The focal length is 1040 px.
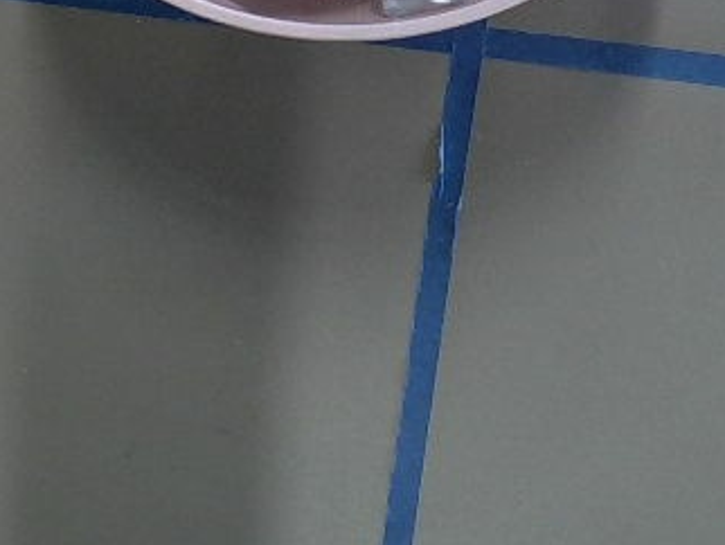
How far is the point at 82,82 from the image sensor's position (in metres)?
0.344

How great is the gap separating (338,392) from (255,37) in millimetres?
122

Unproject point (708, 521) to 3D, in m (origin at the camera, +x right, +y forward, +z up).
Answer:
(0.113, 0.350, -0.081)

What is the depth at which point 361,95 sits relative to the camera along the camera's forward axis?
0.342 metres

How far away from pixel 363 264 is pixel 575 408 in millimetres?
84

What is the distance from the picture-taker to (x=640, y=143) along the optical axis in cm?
34.0

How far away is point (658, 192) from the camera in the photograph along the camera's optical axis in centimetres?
34.1

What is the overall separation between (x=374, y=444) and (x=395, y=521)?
27 mm

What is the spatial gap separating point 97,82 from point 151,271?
66 millimetres

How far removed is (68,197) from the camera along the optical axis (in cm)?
34.7

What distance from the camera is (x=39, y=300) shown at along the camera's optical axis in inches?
13.78

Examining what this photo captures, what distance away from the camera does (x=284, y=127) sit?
1.126 ft

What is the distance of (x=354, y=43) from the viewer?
0.340 m

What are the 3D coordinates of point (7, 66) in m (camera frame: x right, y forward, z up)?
(-0.120, 0.344, 0.069)

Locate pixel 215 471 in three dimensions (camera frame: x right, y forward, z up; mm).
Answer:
(-50, 353, -67)

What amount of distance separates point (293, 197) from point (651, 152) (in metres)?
0.117

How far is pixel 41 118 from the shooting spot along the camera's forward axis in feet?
1.132

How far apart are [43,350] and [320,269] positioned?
0.099 metres
